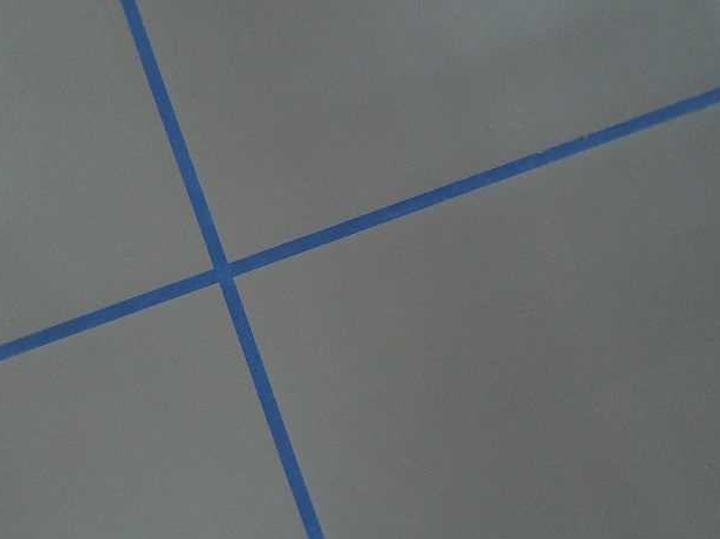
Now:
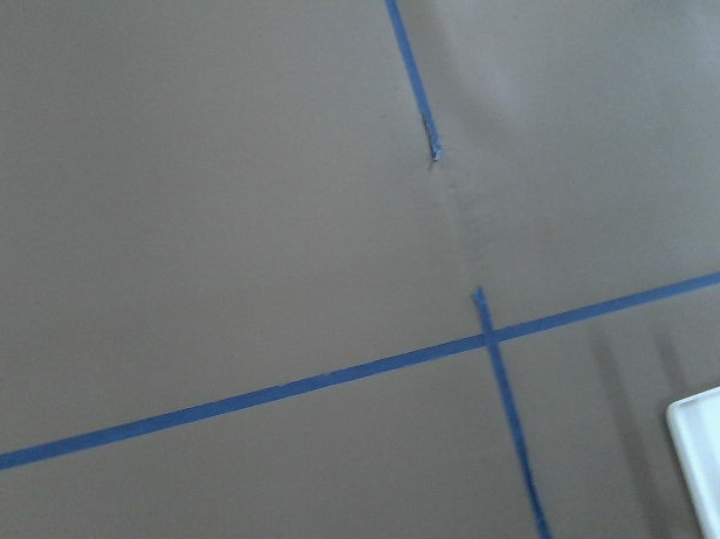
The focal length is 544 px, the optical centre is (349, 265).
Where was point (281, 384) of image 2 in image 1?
[533, 154]
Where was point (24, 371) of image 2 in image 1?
[287, 166]
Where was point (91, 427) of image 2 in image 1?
[360, 212]
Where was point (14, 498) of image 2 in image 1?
[305, 280]
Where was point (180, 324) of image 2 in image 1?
[424, 105]
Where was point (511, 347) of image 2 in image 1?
out of view
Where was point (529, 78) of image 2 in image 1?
out of view
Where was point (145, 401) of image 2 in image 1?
[404, 184]
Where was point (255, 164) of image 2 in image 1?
out of view
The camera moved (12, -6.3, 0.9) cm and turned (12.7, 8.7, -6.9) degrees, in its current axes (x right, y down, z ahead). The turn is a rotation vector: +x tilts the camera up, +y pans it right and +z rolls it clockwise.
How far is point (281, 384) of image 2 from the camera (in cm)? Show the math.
Match in image 1: (533, 154)
Lens distortion: small
Without the rotation = (533, 154) rotated by (-12.7, -8.7, 6.9) degrees = (447, 295)
Disparity in x = 447 − 281 = 166 px
Pixels from centre = 447 − 349 = 98 px
Depth = (focal length × move right − pixels from centre × move ahead) / disparity = (544 × 12 − 98 × 0.9) / 166 = (6528 − 88.2) / 166 = 6439.8 / 166 = 38.8 cm
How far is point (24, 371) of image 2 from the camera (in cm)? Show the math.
Match in image 1: (287, 166)
Lens distortion: small
Without the rotation = (287, 166) rotated by (-12.7, -8.7, 6.9) degrees = (208, 275)
Disparity in x = 208 − 24 = 184 px
Pixels from centre = 208 − 349 = -141 px
Depth = (focal length × move right − pixels from centre × move ahead) / disparity = (544 × 12 − (-141) × 0.9) / 184 = (6528 − (-126.9)) / 184 = 6654.9 / 184 = 36.2 cm
